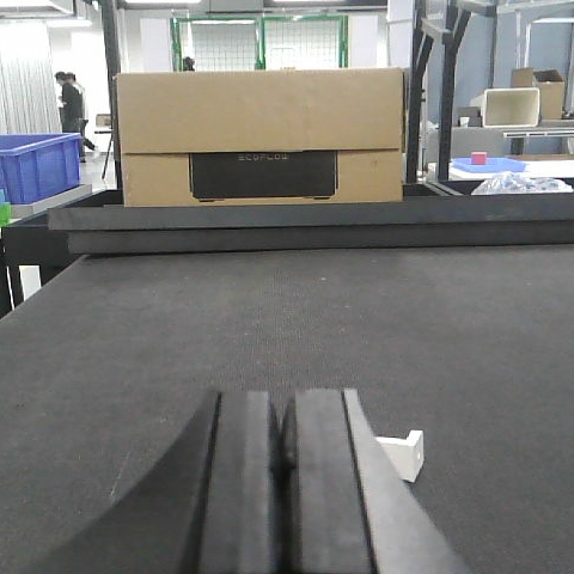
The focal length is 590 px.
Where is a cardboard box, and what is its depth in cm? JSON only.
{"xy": [209, 138], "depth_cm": 93.5}
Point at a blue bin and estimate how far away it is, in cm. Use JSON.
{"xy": [35, 166], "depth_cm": 155.7}
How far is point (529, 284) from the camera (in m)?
0.763
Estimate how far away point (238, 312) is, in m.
0.685
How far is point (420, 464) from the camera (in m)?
0.389
